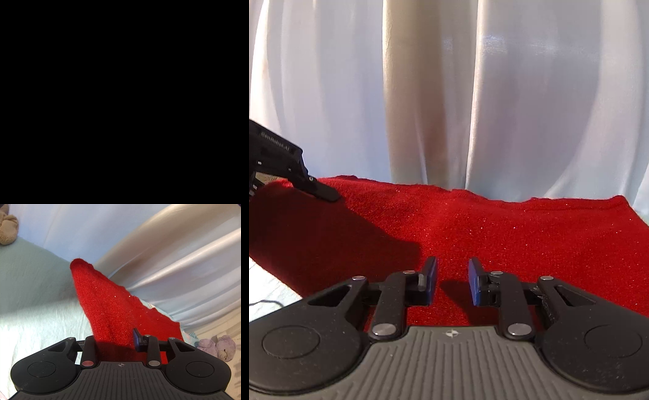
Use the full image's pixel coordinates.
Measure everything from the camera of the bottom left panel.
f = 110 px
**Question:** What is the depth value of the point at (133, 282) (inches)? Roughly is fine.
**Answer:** Seen from the camera, the point at (133, 282) lies at a depth of 15 in.

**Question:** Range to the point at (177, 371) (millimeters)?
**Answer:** The point at (177, 371) sits 49 mm from the camera.

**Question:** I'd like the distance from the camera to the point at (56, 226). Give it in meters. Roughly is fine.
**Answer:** In camera coordinates, the point at (56, 226) has a depth of 0.20 m.

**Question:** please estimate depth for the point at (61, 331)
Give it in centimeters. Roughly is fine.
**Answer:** The point at (61, 331) has a depth from the camera of 18 cm.

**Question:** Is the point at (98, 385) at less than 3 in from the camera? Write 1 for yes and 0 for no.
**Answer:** 1

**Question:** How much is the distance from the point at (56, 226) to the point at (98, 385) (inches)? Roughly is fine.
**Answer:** A straight line from the point at (56, 226) to the point at (98, 385) would be 13 in long.

